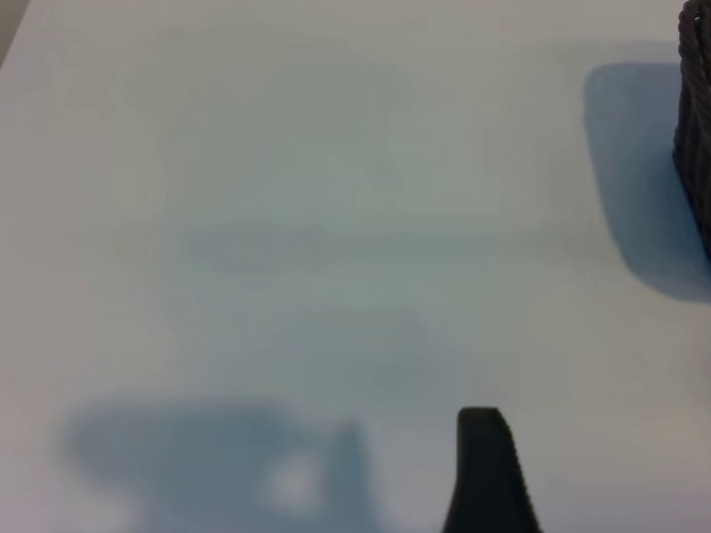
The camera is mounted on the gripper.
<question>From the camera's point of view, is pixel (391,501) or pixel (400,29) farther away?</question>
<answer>pixel (400,29)</answer>
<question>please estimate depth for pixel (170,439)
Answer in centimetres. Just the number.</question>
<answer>26.2</answer>
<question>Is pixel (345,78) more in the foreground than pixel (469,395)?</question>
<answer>no</answer>
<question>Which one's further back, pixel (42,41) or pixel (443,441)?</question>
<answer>pixel (42,41)</answer>
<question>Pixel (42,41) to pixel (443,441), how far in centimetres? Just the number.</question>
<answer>35.9</answer>
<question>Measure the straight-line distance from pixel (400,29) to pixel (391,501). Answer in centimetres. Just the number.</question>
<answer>30.5</answer>
